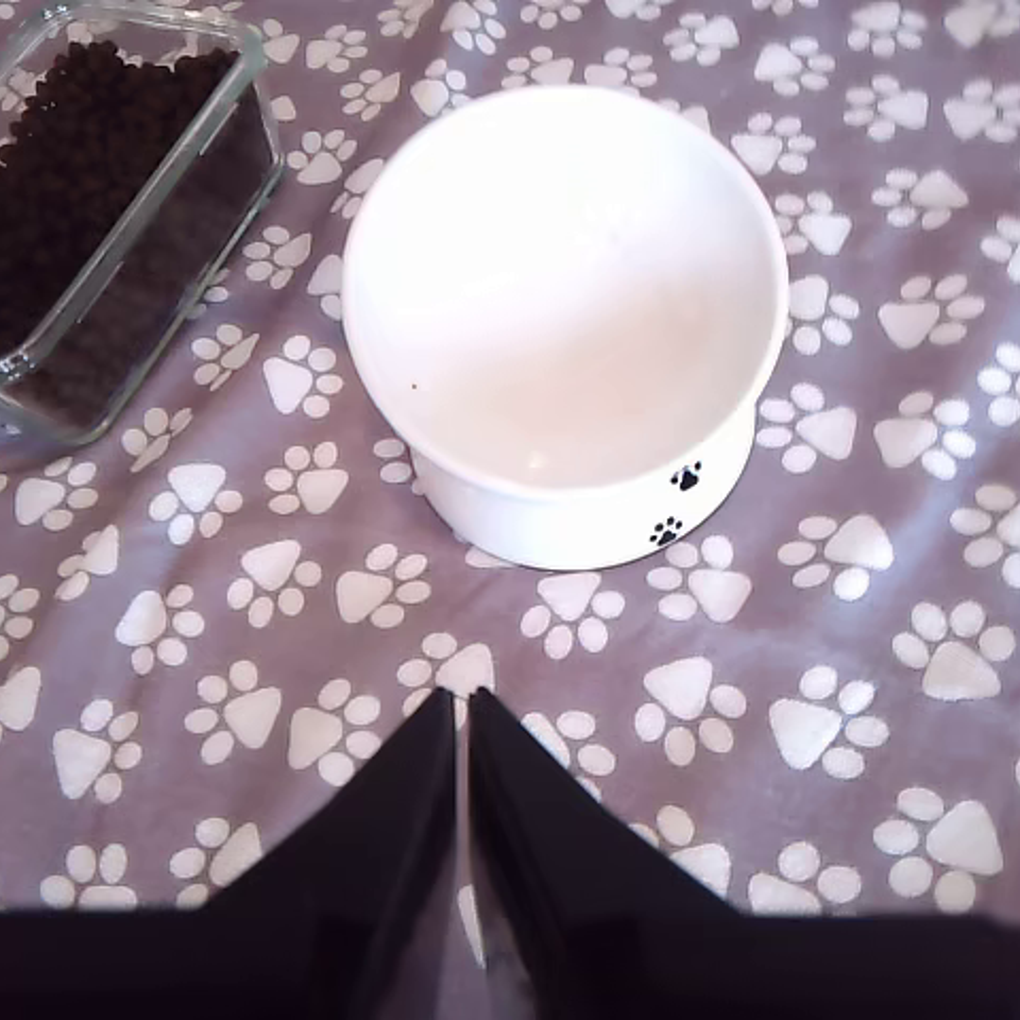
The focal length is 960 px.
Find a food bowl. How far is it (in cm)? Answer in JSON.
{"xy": [566, 285], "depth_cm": 32.2}
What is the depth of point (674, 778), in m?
0.282
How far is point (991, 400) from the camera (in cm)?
31.8
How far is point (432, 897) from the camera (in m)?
0.102
